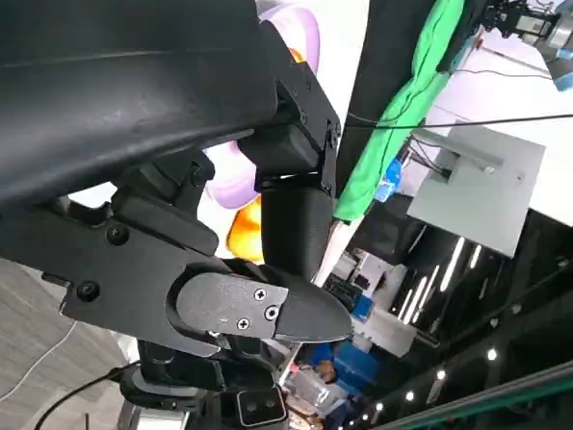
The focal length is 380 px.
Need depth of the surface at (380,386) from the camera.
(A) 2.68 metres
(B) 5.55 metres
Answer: (B)
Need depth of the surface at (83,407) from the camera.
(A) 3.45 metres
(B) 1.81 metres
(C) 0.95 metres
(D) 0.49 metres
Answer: (B)
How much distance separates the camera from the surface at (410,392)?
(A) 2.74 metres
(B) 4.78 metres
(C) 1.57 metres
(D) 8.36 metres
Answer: (B)
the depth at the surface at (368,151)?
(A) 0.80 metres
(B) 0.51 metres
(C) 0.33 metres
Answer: (A)
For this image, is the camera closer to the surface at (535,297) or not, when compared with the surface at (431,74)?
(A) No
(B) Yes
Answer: (A)
